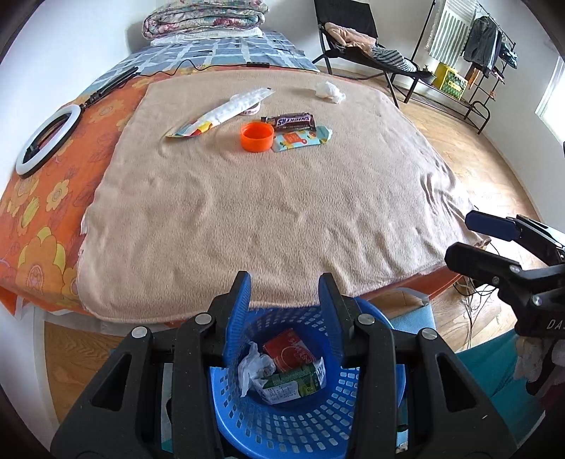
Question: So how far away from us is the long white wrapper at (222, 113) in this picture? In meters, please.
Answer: About 0.296 m

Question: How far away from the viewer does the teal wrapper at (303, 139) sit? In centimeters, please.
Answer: About 29.9 cm

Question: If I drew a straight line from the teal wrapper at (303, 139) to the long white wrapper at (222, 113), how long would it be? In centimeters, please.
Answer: About 13.2 cm

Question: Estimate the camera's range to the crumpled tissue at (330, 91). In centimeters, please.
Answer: About 38.5 cm

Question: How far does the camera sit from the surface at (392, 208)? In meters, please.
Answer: About 0.269 m

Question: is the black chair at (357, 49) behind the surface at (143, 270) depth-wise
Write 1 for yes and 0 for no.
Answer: 1

